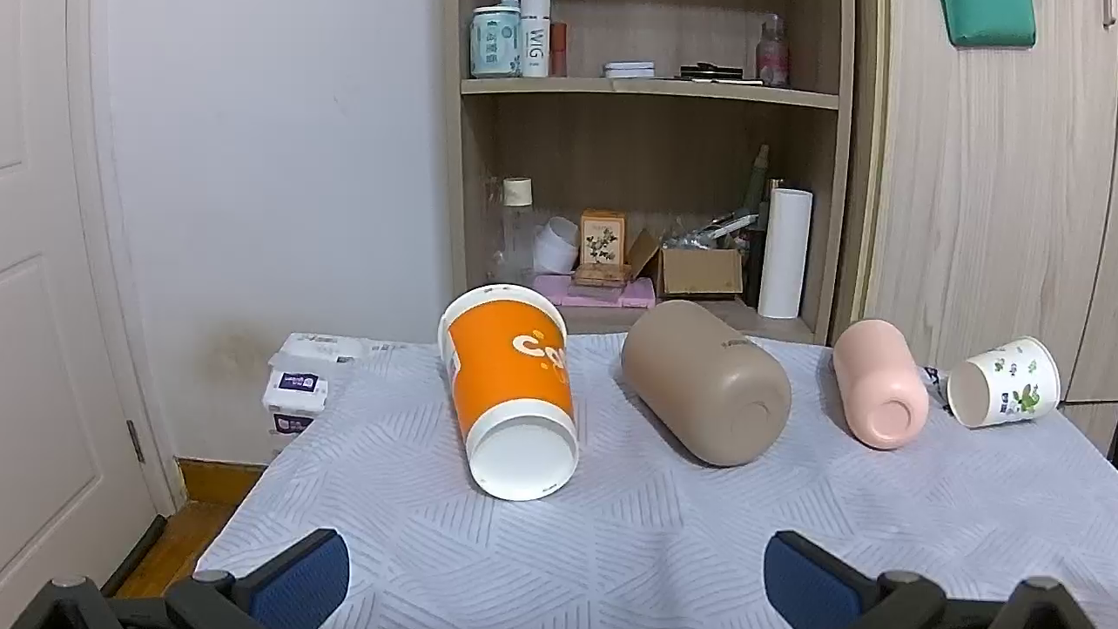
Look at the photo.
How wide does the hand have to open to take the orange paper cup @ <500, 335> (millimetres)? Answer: Around 66 mm, I'd say.
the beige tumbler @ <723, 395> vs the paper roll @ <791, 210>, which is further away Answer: The paper roll, it's more distant.
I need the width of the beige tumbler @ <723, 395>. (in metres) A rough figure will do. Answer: I'd put it at 0.07 m.
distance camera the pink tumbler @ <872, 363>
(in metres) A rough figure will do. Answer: Looks like 0.40 m.
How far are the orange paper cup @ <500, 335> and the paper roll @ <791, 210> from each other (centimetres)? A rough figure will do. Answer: Roughly 57 cm in a straight line.
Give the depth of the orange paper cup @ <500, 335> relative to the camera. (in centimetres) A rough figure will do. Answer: 39 cm.
